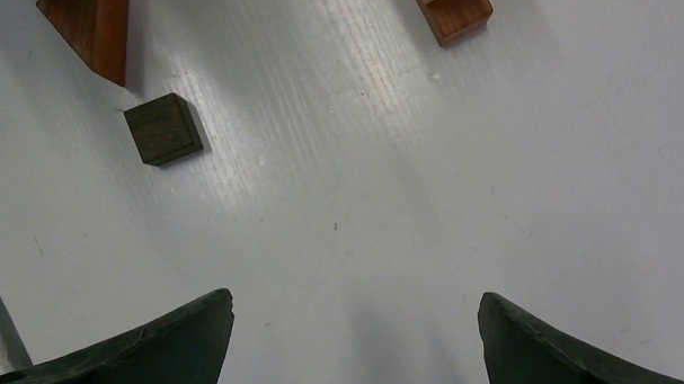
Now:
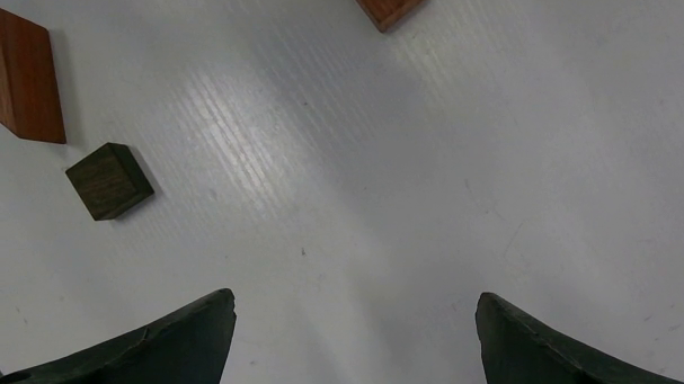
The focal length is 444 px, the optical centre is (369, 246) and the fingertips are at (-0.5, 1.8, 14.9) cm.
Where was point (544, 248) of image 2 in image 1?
[548, 257]
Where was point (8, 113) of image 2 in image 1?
[86, 45]
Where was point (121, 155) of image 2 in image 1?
[182, 107]
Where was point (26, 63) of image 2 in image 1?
[109, 2]
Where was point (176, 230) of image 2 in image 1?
[218, 187]
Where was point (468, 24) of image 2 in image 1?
[514, 54]
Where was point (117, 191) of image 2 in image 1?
[172, 139]
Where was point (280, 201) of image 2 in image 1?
[322, 176]
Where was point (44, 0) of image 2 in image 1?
out of view
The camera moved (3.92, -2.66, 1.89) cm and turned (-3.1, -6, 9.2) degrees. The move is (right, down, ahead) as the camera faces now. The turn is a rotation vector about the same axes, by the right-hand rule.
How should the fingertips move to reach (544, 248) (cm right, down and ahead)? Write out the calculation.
Same point in image 1: (548, 257)
Lens distortion: small
With the camera's turn undone = (548, 257) rotated by (3.1, 6, -9.2) degrees = (602, 199)
Disparity in x = 602 - 544 = 58 px
Pixels from centre = 602 - 369 = 233 px
Depth = (focal length × move right - pixels from centre × move ahead) / disparity = (444 × 3.92 - 233 × 1.89) / 58 = (1740.48 - 440.37) / 58 = 1300.11 / 58 = 22.4 cm
Right of the camera = (x - centre x) × depth / focal length = (544 - 369) × 22.4 / 444 = 8.8 cm
Down from the camera = (y - centre y) × depth / focal length = (248 - 246) × 22.4 / 444 = 0.1 cm
From the fingertips = (right, down, depth) - fingertips = (8.8, 0.1, 22.4) - (-0.5, 1.8, 14.9) = (9.3, -1.7, 7.5) cm
If I closed now, would that point be between the fingertips? no
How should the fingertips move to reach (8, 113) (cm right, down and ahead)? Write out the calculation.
Same point in image 1: (86, 45)
Lens distortion: small
With the camera's turn undone = (86, 45) rotated by (3.1, 6, -9.2) degrees = (113, 72)
Disparity in x = 113 - 8 = 105 px
Pixels from centre = 113 - 369 = -256 px
Depth = (focal length × move right - pixels from centre × move ahead) / disparity = (444 × 3.92 - (-256) × 1.89) / 105 = (1740.48 - (-483.84)) / 105 = 2224.32 / 105 = 21.2 cm
Right of the camera ≈ -17.5 cm
Down from the camera ≈ -6.4 cm
From the fingertips = (right, down, depth) - fingertips = (-17.5, -6.4, 21.2) - (-0.5, 1.8, 14.9) = (-17.0, -8.2, 6.3) cm
If I closed now, would that point be between the fingertips? no
